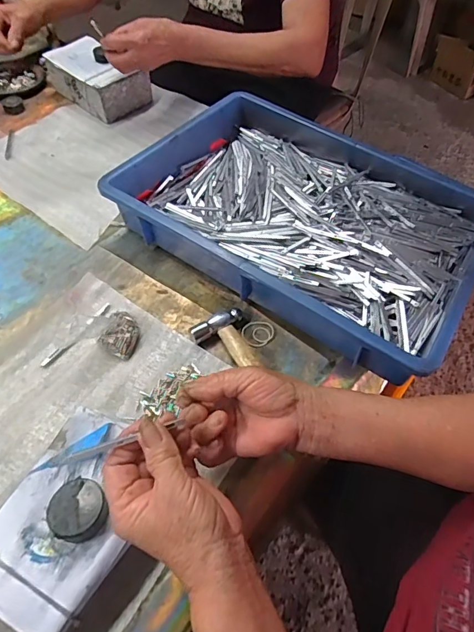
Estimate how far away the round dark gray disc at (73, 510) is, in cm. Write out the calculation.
Edges: (77, 477), (77, 543)
Actual size ≈ 5.0 cm
Apparent size = 543 - 477 = 66 px
Focal length ≈ 440 px
Distance = focal length * actual size / apparent size = 440 * 5.0 / 66 = 33.3 cm
